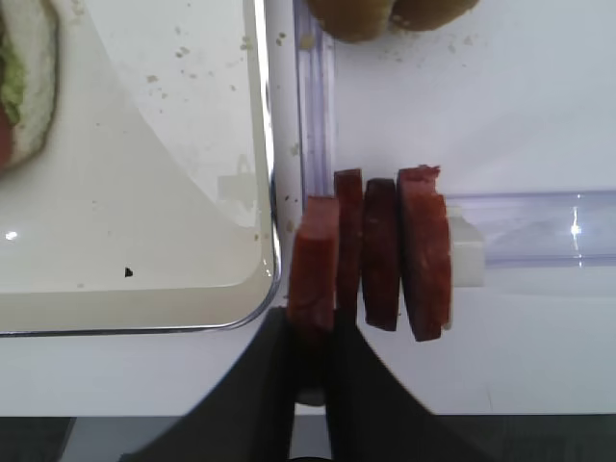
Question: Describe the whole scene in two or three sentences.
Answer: A dark gripper reaches in from the bottom edge toward a row of reddish-brown slabs standing on edge on a white surface. A cream tray with a dark rim lies to the left, with a food-like item showing green and red at the photo's edge. Rounded brown objects are partly visible at the top.

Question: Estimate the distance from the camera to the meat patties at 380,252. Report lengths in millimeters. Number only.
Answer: 160

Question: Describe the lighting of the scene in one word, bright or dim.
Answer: Bright

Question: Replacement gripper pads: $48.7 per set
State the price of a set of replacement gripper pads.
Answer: $48.7 per set

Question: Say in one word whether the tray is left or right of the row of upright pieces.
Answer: Left

